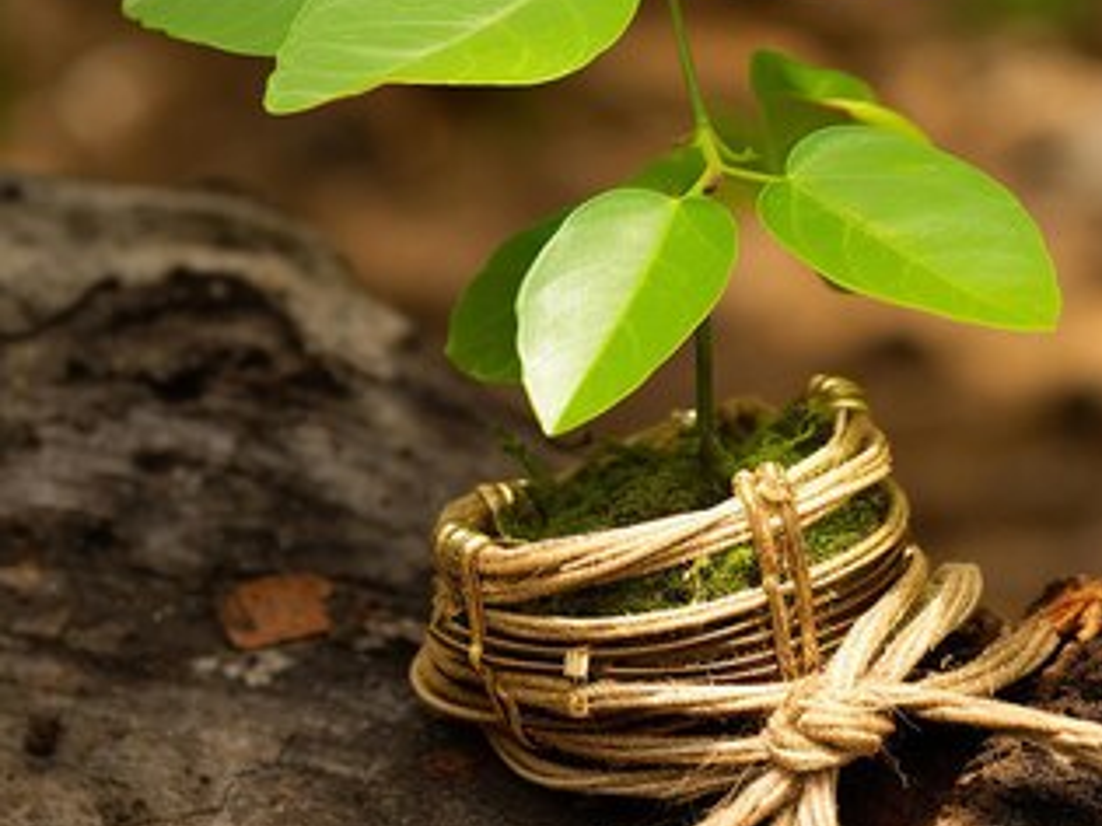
Input: Give me the range from the camera to the twine knot at pixel (827, 726).
A. 22.2 centimetres
B. 44.4 centimetres
Output: B. 44.4 centimetres
Input: checking depth order, the spot at (36, 397) or the green moss clump nearer the camera?
A. the spot at (36, 397)
B. the green moss clump
Output: B. the green moss clump
Input: Figure out whether the spot at (82, 372) or the plant stem at pixel (711, 169) is nearer the camera.
A. the spot at (82, 372)
B. the plant stem at pixel (711, 169)
Output: B. the plant stem at pixel (711, 169)
Input: Which one is deeper in the image, the spot at (585, 701) or the spot at (393, 624)?
A. the spot at (393, 624)
B. the spot at (585, 701)
Output: A. the spot at (393, 624)
